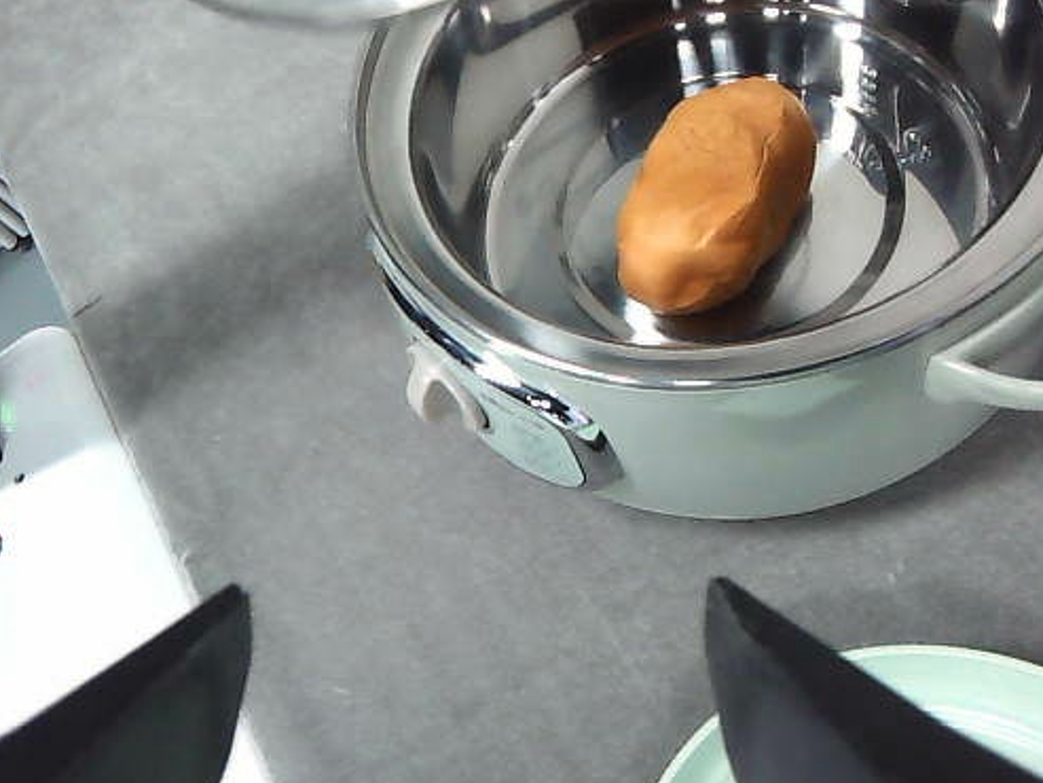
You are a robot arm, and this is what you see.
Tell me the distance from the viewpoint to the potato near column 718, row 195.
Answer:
31.8 cm
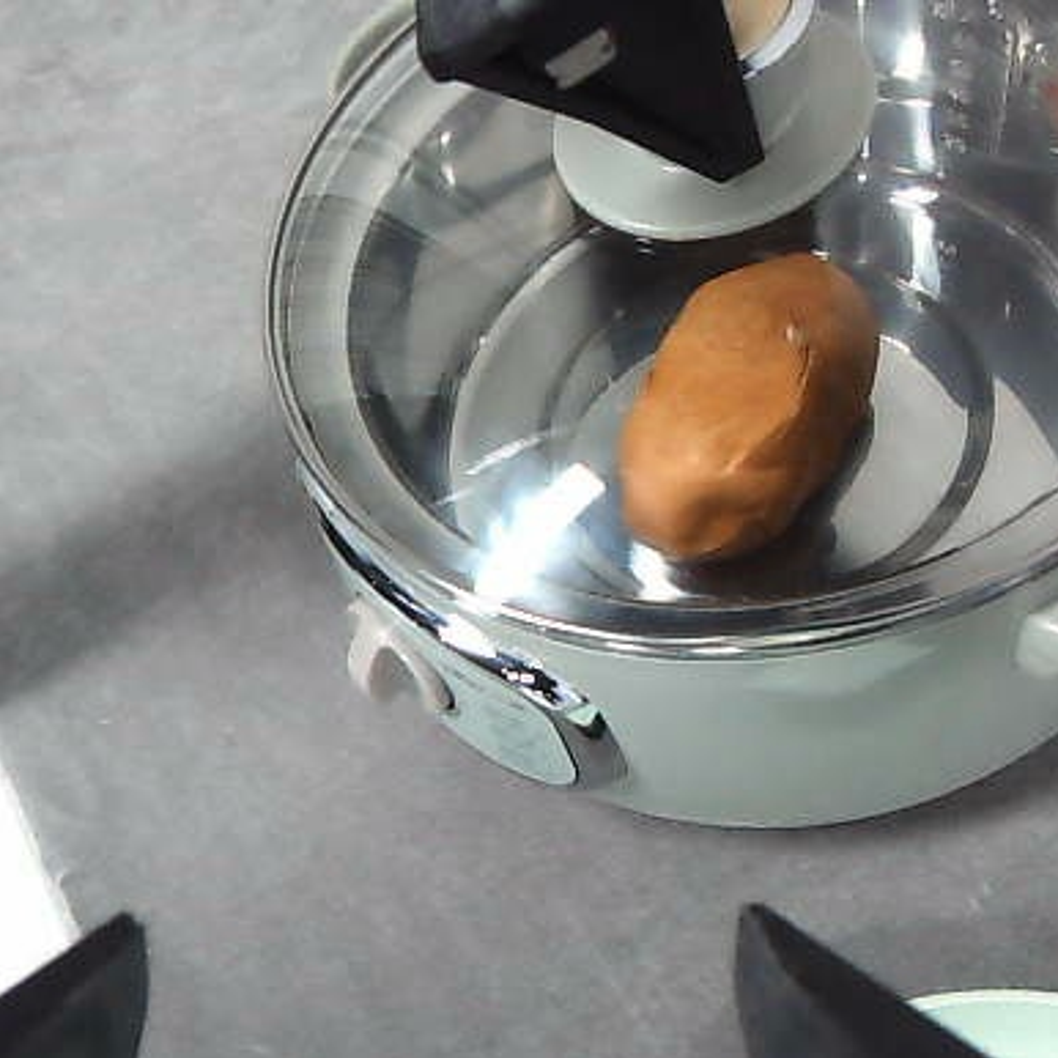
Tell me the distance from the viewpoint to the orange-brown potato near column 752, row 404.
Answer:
31.8 cm
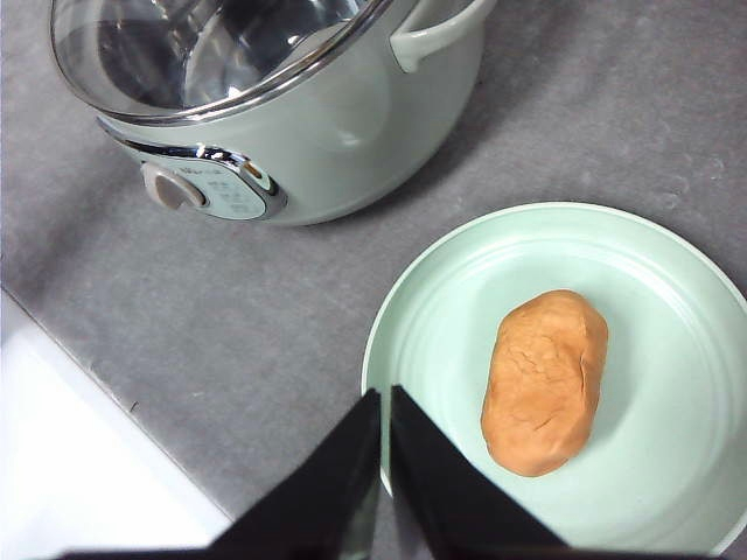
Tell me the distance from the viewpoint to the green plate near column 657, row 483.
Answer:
25.7 cm
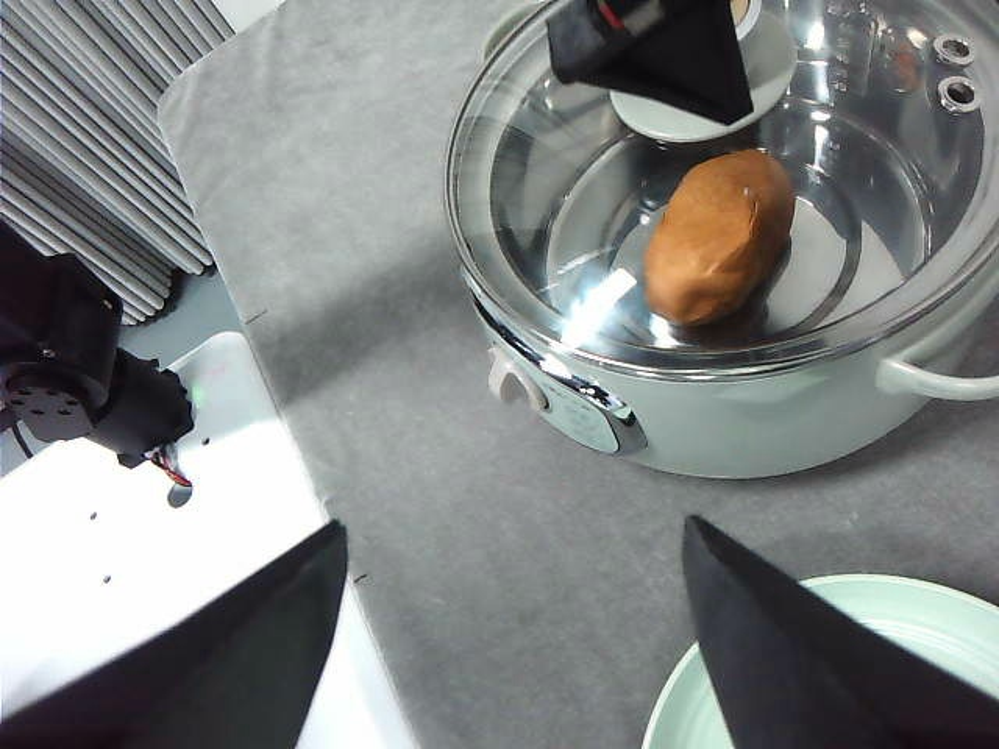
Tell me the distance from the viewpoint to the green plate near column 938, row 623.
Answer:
30.4 cm
